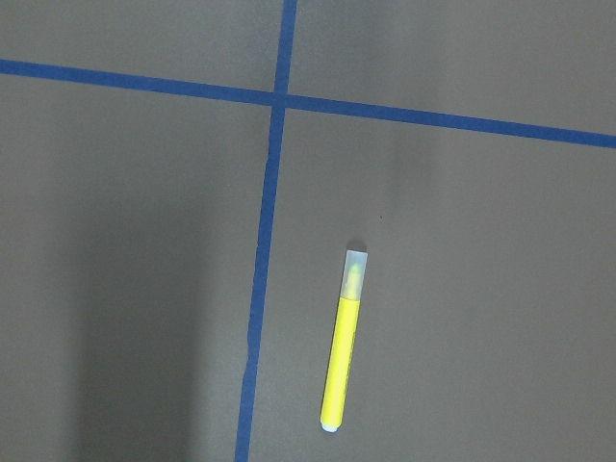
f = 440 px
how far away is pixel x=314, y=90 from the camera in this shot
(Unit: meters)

Roughly 0.330 m

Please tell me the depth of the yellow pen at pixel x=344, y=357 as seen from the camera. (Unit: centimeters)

Roughly 33.6 cm

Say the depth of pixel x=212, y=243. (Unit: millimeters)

Roughly 327 mm

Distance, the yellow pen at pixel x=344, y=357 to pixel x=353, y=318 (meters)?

Roughly 0.031 m

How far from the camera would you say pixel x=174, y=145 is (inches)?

Roughly 12.7 in

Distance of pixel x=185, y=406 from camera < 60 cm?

Yes

